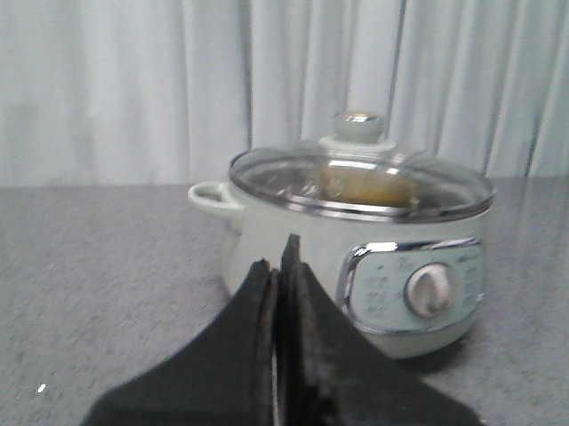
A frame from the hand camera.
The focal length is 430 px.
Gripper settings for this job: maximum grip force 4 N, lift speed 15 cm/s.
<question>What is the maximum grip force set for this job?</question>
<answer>The maximum grip force is set to 4 N.</answer>
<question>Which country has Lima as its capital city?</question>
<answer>Lima is the capital city of Peru.</answer>
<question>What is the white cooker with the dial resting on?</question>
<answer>It is resting on a grey, speckled surface.</answer>
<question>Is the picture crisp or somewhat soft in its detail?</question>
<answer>Somewhat soft</answer>
<question>Determine the additional camera distance of pixel (x=220, y=84) over pixel (x=269, y=217). (Unit: centimetres) A rough figure will do. Use a full sentence.</question>
<answer>The difference in camera distance, pixel (x=220, y=84) minus pixel (x=269, y=217), is 45 cm.</answer>
<question>Does the pot at (x=356, y=257) lie beyond 72 cm of the camera? Reply YES or NO.</question>
<answer>NO.</answer>
<question>Work out how far pixel (x=534, y=62) is from the camera's viewpoint. (Unit: centimetres) A rough figure will do. Use a full sentence.</question>
<answer>Seen from the camera, pixel (x=534, y=62) lies at a depth of 94 cm.</answer>
<question>How much distance separates the camera from pixel (x=452, y=323), in centimetres? A rough figure will do. Use a full sentence.</question>
<answer>The depth at pixel (x=452, y=323) is 33 cm.</answer>
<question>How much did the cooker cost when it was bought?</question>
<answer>Can't tell from the photo</answer>
